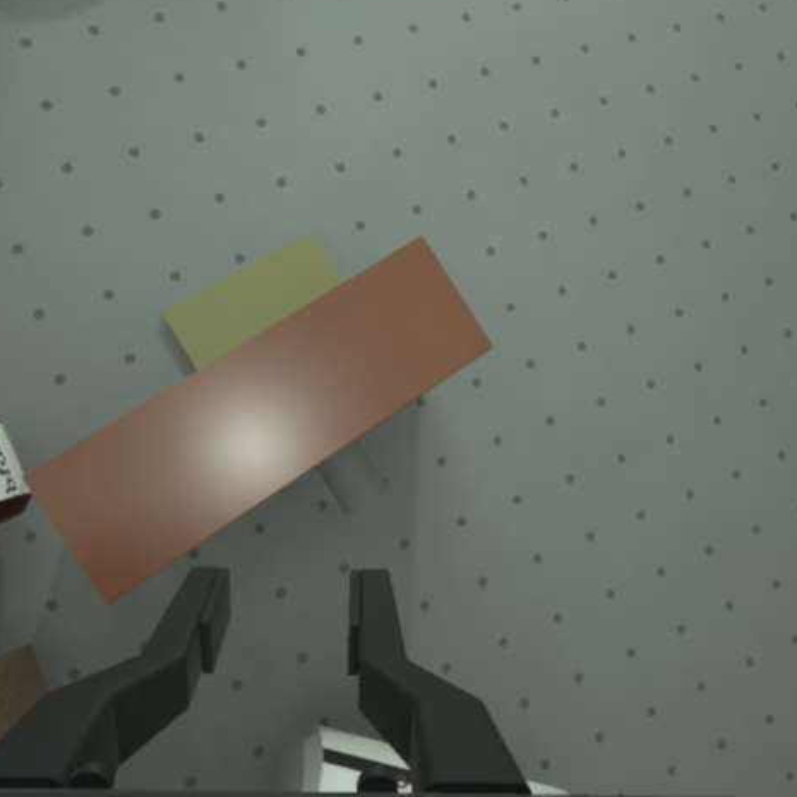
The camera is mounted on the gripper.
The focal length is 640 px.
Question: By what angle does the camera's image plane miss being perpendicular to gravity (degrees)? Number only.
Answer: 15

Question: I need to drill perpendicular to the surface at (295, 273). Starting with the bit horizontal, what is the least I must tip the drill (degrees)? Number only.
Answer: 90

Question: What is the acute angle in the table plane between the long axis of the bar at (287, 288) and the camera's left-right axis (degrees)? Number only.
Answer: 32

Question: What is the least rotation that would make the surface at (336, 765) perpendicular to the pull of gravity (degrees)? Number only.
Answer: 67

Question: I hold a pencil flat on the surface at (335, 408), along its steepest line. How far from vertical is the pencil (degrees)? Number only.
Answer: 90

